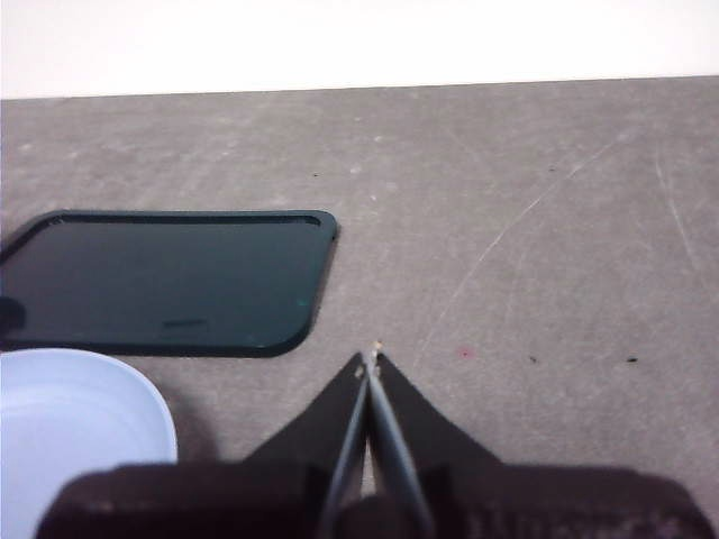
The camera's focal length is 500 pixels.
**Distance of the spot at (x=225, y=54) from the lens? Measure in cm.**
71.7 cm

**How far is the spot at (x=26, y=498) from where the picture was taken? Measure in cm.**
23.6 cm

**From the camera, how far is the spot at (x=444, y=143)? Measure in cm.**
54.5 cm

